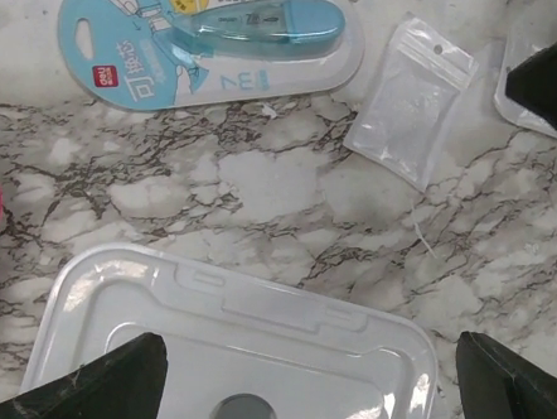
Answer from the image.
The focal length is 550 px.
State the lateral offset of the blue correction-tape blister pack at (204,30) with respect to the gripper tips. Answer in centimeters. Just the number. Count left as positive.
6.5
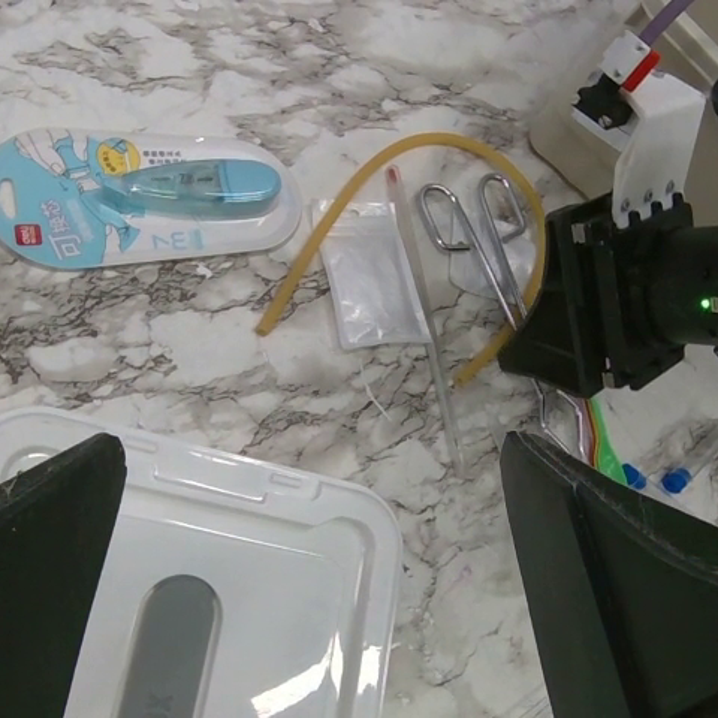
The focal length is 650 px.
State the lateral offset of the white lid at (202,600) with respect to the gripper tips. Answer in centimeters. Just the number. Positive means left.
5.8
